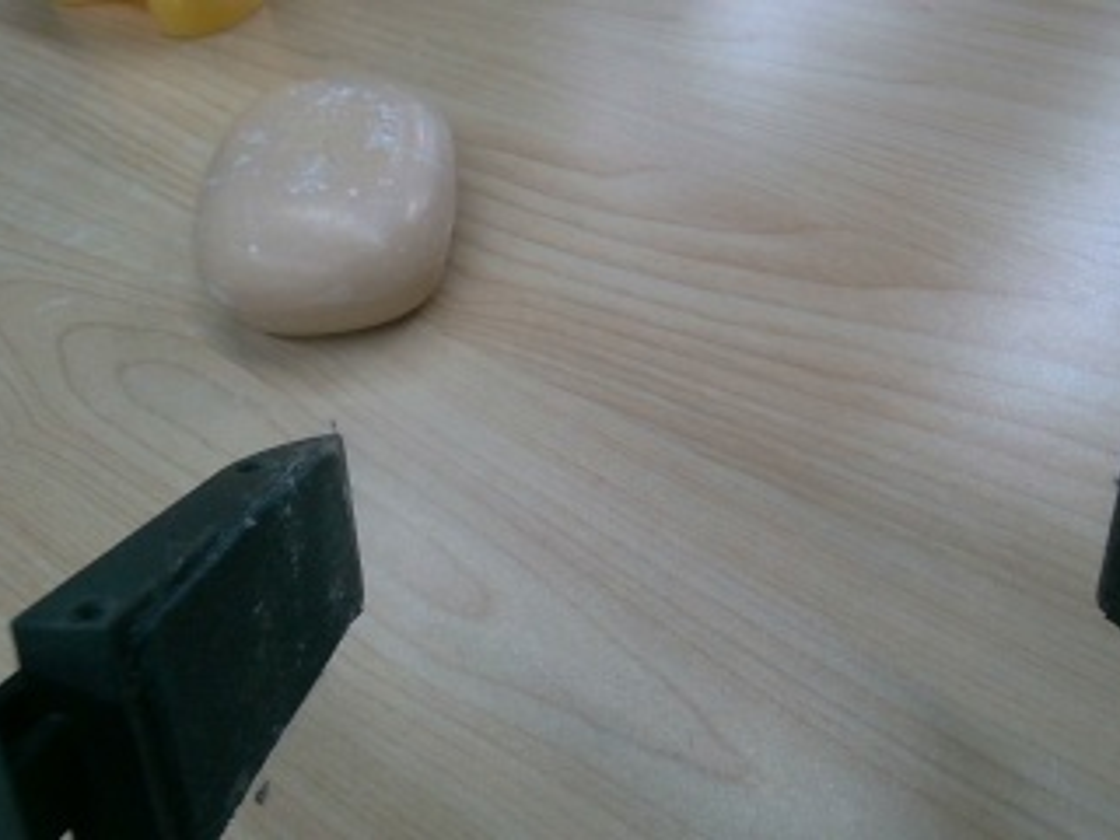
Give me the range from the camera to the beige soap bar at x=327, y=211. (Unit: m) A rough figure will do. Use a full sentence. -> Seen from the camera, the beige soap bar at x=327, y=211 lies at a depth of 0.16 m.
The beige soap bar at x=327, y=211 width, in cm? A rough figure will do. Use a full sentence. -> The real width of the beige soap bar at x=327, y=211 is roughly 5 cm.
